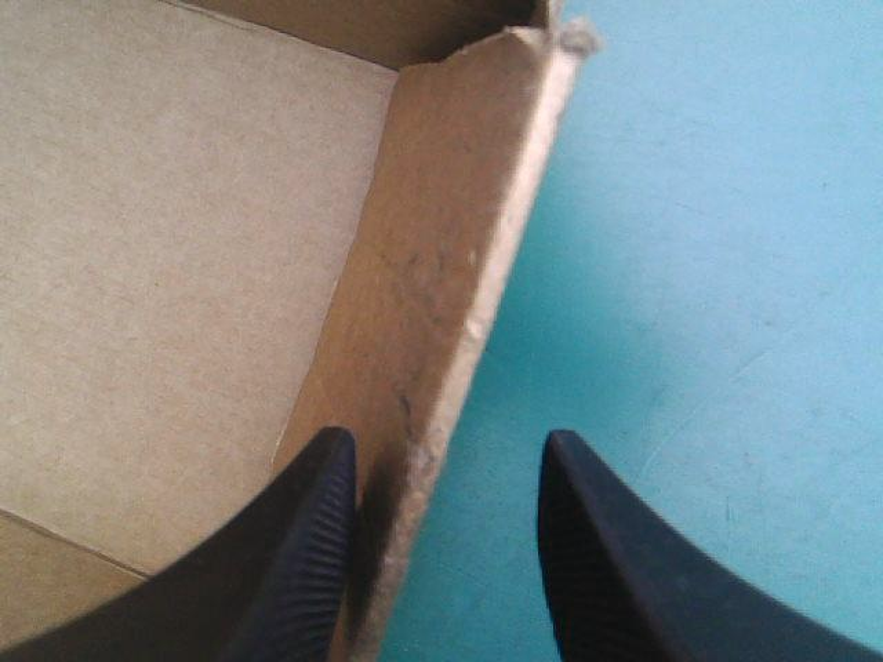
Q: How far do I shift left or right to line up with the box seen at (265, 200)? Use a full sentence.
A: The off-center distance of the box seen at (265, 200) from the gripper centerline is 5.3 cm to the left.
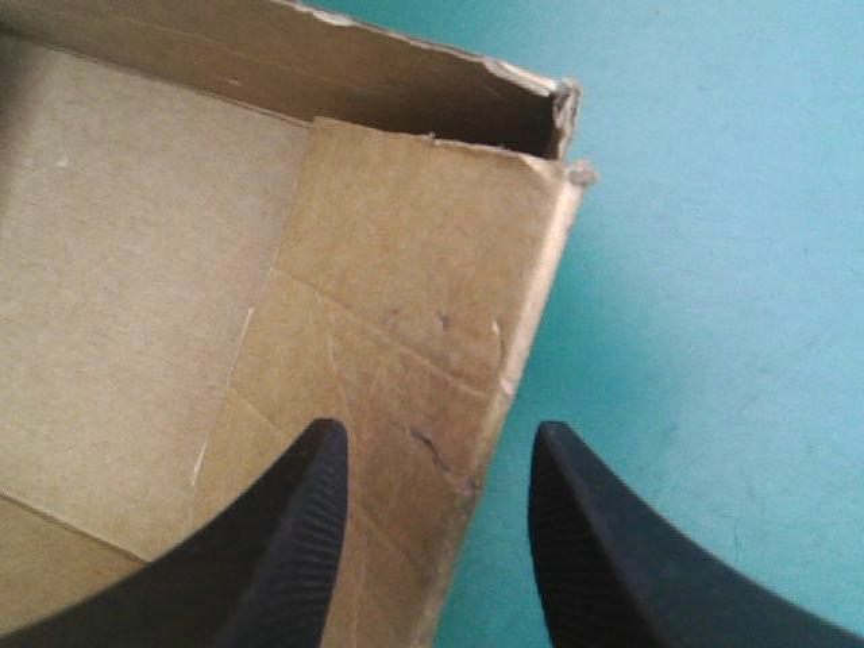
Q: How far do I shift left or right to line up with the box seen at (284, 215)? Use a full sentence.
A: The off-center distance of the box seen at (284, 215) from the gripper centerline is 5.4 cm to the left.
